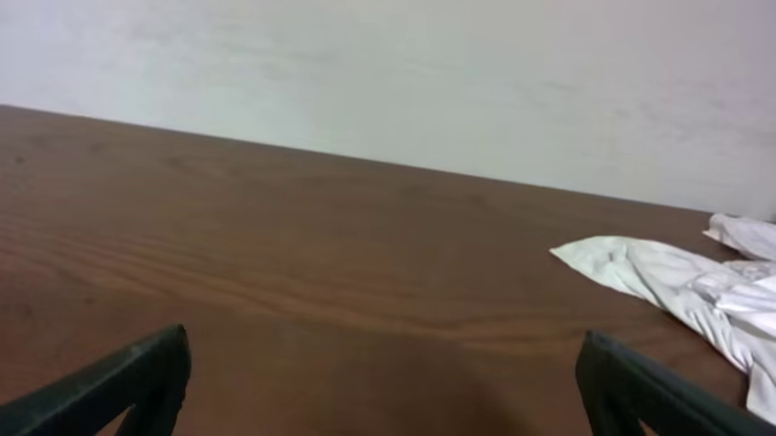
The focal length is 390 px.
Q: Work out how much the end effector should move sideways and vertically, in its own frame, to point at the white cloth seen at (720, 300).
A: It's 31.6 cm right and 15.4 cm down in the gripper's frame.
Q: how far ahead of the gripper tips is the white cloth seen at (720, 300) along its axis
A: Around 23.2 cm to go.
